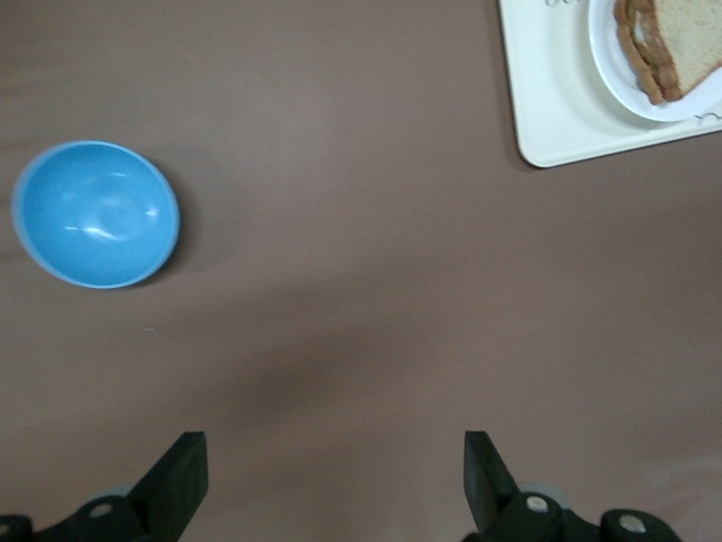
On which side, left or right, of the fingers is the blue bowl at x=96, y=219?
Left.
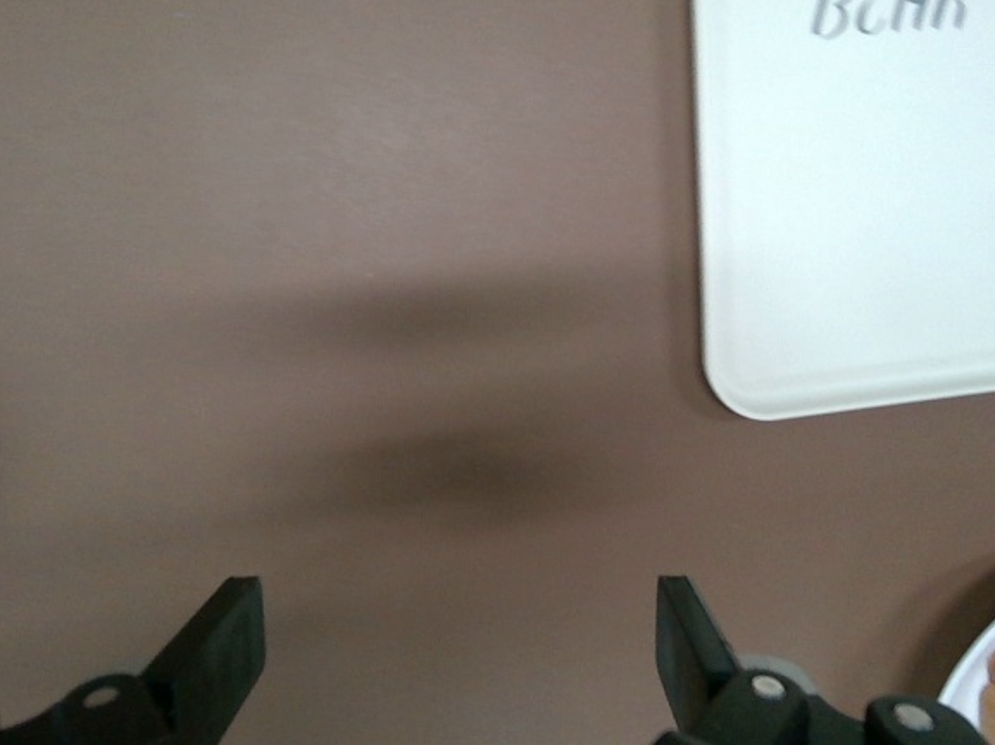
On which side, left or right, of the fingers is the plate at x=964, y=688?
Right.
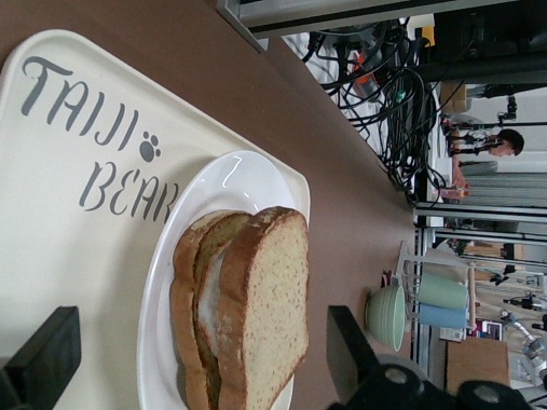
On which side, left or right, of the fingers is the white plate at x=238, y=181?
Right.
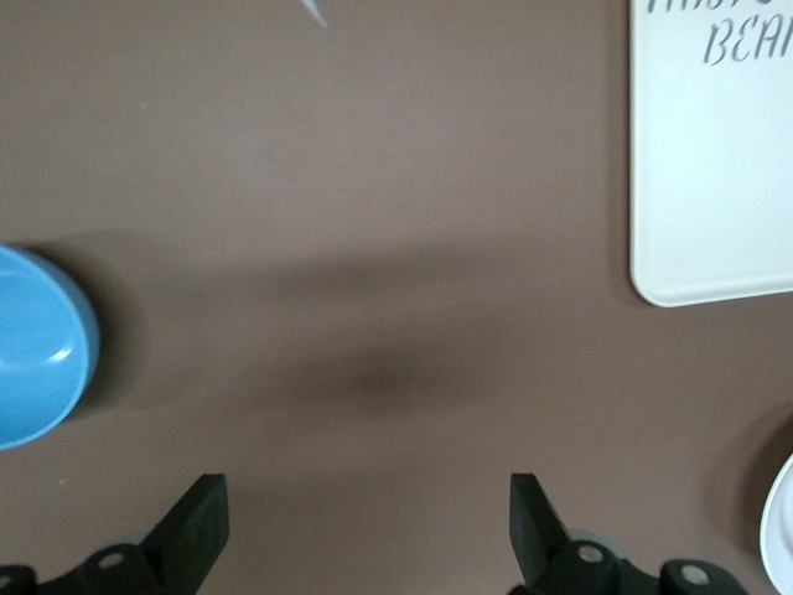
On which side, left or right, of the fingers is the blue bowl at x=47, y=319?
Left.
